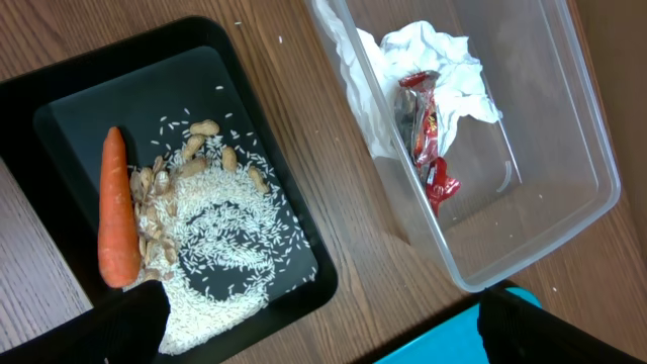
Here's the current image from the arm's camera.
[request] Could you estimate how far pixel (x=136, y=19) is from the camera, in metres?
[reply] 0.284 m.
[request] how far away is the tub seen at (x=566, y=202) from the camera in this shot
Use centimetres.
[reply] It's roughly 31.8 cm from the lens.
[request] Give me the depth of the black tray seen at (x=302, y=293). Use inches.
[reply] The camera is 12.8 in from the black tray seen at (x=302, y=293).
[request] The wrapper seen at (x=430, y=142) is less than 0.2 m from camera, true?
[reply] No
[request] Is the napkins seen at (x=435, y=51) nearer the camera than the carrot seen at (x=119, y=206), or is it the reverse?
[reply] The carrot, by the look of it.
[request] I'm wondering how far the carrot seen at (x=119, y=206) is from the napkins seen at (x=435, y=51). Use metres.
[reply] Best guess: 0.325 m.
